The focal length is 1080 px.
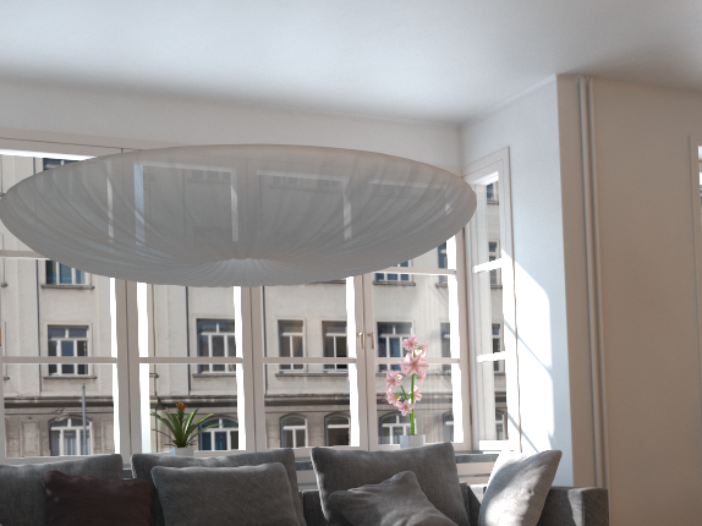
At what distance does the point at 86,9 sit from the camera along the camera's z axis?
189 inches

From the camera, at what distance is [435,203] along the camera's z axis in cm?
308

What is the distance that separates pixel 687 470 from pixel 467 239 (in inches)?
72.7

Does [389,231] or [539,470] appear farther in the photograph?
[539,470]

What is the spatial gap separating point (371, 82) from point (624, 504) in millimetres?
2598

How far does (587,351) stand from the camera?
569cm

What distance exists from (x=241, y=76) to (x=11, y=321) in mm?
55414

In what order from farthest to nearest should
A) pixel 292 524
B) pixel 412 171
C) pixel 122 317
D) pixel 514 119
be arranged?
pixel 514 119, pixel 122 317, pixel 292 524, pixel 412 171

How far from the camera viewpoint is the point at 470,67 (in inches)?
225

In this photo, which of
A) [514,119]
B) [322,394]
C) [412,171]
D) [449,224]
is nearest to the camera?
[412,171]

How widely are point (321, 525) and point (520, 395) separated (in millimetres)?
1429

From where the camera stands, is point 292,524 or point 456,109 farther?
point 456,109

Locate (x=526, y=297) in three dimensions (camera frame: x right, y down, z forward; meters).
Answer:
(0.96, 0.20, 6.00)

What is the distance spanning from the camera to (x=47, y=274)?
58.6 metres

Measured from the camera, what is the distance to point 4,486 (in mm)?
4561

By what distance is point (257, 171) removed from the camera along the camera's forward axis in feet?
9.03

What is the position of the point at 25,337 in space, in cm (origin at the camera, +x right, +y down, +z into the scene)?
(-1756, 396, 5792)

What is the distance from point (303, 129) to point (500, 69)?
1.17 metres

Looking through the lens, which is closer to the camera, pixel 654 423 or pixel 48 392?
pixel 654 423

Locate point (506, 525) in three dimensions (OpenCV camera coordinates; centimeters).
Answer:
(73, 122, 496)

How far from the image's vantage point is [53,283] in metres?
58.5

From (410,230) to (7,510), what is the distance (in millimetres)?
2393

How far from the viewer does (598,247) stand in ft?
19.0
